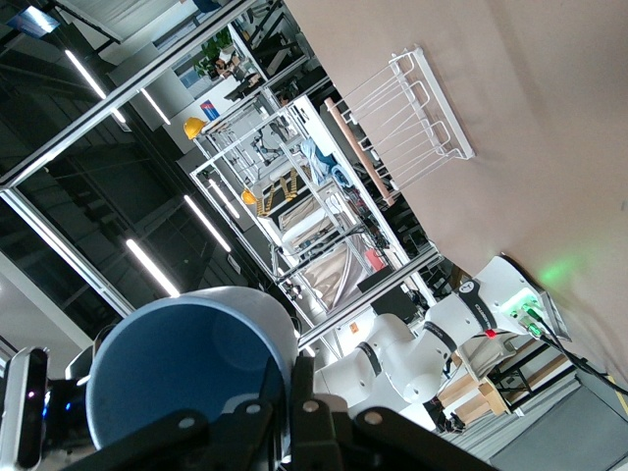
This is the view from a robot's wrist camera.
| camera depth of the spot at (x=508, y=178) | 0.682 meters. |
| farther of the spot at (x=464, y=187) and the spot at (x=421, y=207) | The spot at (x=421, y=207). |
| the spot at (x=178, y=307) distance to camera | 0.183 meters. |
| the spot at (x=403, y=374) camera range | 0.860 meters. |
